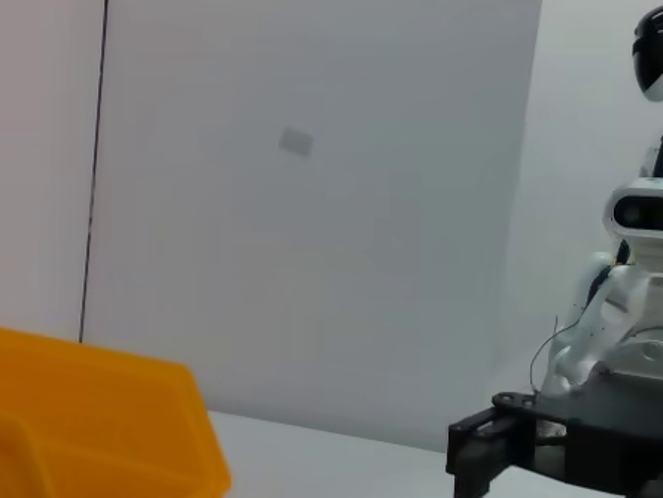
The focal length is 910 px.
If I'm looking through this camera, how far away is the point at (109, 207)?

87.9 cm

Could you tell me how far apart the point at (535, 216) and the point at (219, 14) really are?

167.5 cm

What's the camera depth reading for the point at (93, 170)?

87.6 cm

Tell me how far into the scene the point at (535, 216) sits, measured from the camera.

239.0 cm

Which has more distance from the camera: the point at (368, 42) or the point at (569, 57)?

the point at (569, 57)

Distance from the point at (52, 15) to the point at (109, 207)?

18.9 cm

